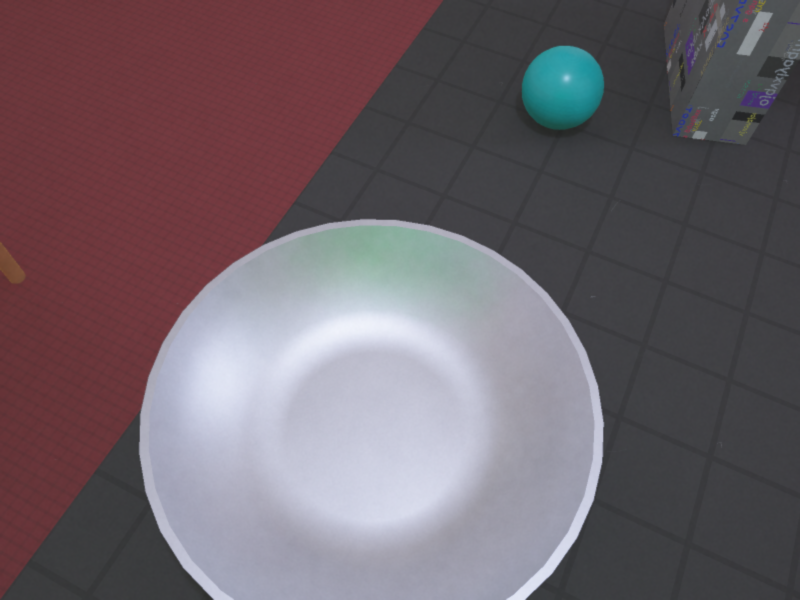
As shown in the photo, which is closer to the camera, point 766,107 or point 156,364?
point 156,364

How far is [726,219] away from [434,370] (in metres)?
0.16

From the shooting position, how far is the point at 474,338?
11.04 inches

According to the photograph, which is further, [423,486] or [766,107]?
[766,107]

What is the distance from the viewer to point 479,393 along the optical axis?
27.4 centimetres

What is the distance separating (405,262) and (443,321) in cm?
2.9

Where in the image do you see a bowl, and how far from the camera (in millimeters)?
[371,422], 267 millimeters

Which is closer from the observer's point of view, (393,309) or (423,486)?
(423,486)

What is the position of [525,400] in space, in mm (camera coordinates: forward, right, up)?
(264, 48, -38)

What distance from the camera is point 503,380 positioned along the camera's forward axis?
27.1 centimetres

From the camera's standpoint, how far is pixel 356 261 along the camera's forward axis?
28.5cm

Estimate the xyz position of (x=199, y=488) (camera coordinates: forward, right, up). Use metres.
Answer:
(0.237, -0.068, -0.064)

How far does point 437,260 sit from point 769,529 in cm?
15.9

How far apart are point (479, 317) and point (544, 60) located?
0.14 meters

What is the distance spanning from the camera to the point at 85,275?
1278mm

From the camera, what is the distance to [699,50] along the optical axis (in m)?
0.33

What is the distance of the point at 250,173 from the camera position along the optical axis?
4.654 feet

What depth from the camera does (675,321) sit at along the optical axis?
300 mm
